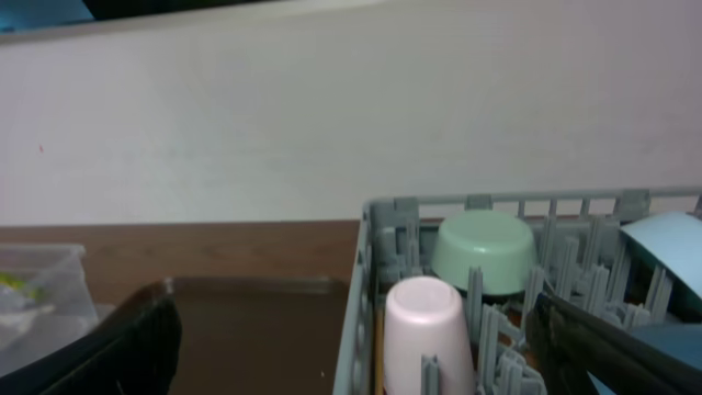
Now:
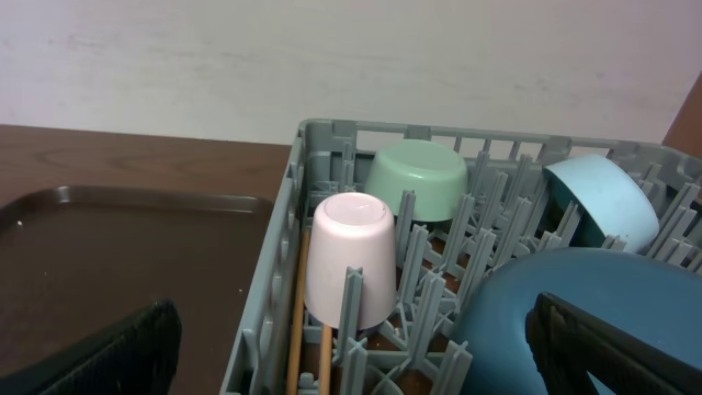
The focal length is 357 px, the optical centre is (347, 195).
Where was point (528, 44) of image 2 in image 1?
[581, 99]
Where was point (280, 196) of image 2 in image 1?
[353, 283]
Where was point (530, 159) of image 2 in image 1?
[603, 219]
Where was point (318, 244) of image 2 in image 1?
[392, 332]
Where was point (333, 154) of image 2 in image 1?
[398, 229]
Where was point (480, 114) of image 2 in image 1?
[543, 171]
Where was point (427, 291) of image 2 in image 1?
[505, 379]
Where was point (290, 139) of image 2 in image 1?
[355, 214]
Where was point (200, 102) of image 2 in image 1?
[274, 190]
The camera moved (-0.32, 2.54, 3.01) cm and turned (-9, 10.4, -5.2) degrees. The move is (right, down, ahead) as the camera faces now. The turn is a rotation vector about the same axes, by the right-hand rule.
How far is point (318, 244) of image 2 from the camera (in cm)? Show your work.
In image 1: (392, 332)
Lens distortion: small
Corrected for the turn = (392, 332) rotated by (9, -10.4, 5.2) degrees = (317, 271)
Shift in y = 271 - 244 = 27 px
Pixels from centre = 271 - 195 = 76 px
Depth = (focal length · move down - pixels from centre · move ahead) / shift = (357 · 2.54 - 76 · 3.01) / 27 = (906.78 - 228.76) / 27 = 678.02 / 27 = 25.1 cm
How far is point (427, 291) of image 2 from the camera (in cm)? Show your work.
In image 1: (505, 379)
Lens distortion: small
Corrected for the turn = (505, 379) rotated by (9, -10.4, 5.2) degrees = (413, 314)
Shift in y = 314 - 291 = 23 px
Pixels from centre = 314 - 195 = 119 px
Depth = (focal length · move down - pixels from centre · move ahead) / shift = (357 · 2.54 - 119 · 3.01) / 23 = (906.78 - 358.19) / 23 = 548.59 / 23 = 23.9 cm
